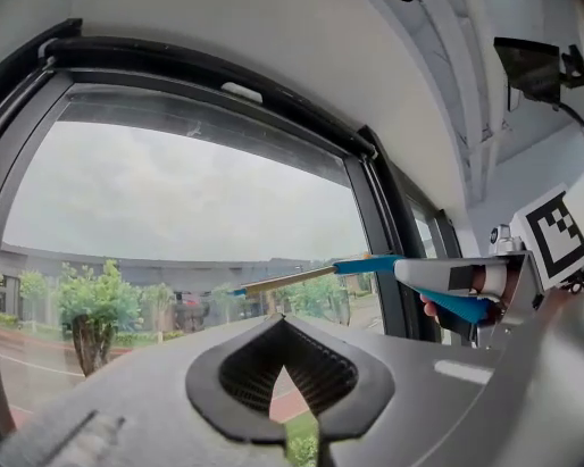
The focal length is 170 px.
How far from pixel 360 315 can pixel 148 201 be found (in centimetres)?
50.7

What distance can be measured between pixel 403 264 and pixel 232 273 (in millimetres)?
239

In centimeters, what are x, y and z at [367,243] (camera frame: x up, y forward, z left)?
(-2.9, 47.0, -21.5)

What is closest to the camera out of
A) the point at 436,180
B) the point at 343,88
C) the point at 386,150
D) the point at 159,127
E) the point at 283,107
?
the point at 159,127

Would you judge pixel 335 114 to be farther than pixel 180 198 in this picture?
Yes

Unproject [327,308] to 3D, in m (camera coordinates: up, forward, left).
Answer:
(-0.161, 0.349, -0.078)

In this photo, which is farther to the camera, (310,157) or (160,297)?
(310,157)

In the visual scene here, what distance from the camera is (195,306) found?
22.1cm

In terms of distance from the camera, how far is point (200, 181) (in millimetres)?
272

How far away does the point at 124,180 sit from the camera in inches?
7.69

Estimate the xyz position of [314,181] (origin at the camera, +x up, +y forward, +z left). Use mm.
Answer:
(137, 440, -59)

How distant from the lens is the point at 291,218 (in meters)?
0.365

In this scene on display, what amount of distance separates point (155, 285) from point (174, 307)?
4.2 cm

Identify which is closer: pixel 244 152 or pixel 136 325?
pixel 136 325

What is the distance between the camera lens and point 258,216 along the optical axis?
0.322m

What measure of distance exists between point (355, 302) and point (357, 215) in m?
0.256

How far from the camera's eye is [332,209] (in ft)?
1.476

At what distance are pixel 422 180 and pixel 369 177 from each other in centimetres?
76.3

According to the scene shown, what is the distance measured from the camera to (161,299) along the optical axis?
19.7cm

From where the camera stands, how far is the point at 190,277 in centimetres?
22.8

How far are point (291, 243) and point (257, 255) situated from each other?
80 mm

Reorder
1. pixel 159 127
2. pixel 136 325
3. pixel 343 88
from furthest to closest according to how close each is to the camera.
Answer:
pixel 343 88 → pixel 159 127 → pixel 136 325

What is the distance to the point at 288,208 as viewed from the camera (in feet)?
1.207
